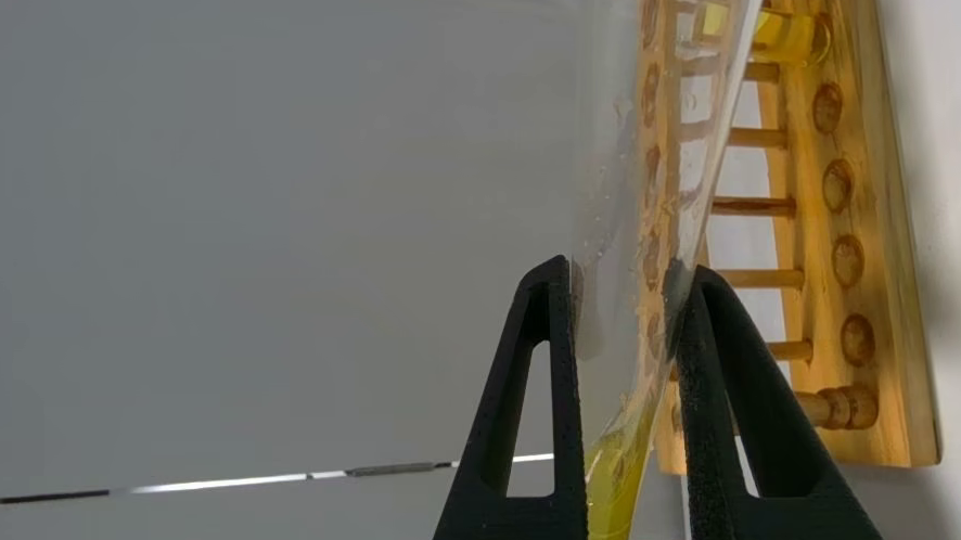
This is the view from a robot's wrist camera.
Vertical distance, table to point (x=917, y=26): 0 mm
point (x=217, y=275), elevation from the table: 268 mm
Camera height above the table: 185 mm
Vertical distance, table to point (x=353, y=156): 193 mm
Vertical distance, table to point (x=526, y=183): 86 mm
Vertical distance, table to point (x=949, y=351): 0 mm
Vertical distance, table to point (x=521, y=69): 85 mm
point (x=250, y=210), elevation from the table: 251 mm
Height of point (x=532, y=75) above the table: 78 mm
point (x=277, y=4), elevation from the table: 236 mm
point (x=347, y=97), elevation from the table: 195 mm
